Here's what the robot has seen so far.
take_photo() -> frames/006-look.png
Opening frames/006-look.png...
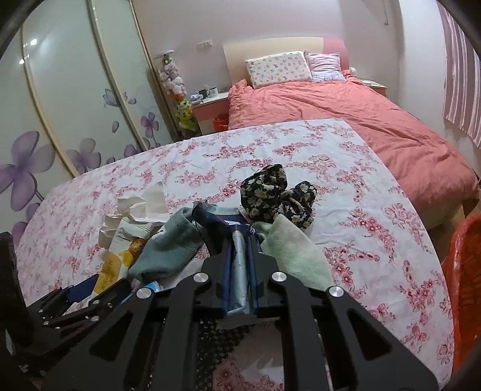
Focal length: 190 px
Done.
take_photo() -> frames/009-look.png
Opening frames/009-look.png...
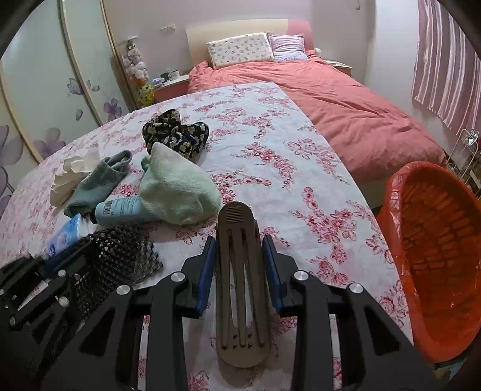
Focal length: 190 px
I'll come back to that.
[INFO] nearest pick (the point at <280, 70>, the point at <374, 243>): The point at <374, 243>
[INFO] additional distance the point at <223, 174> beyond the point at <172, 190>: 4.5 cm
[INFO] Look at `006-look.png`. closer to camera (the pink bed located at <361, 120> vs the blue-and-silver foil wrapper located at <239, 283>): The blue-and-silver foil wrapper
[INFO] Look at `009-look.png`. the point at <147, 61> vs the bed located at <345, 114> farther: The point at <147, 61>
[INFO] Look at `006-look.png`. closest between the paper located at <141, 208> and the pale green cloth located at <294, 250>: The pale green cloth
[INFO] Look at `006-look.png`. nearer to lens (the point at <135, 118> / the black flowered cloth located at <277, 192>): The black flowered cloth located at <277, 192>
